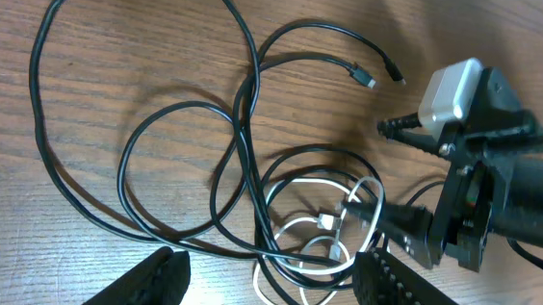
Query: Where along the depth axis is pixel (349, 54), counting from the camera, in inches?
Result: Estimated at 12 inches.
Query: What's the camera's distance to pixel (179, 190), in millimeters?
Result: 248 millimeters from the camera.
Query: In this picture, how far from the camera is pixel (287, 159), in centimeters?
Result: Somewhere near 28 centimeters.
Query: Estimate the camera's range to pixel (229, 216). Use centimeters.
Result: I'd say 27 centimeters.
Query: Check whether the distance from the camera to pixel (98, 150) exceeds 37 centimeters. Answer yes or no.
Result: no
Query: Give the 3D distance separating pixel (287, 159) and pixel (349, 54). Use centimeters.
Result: Around 12 centimeters, point to point.
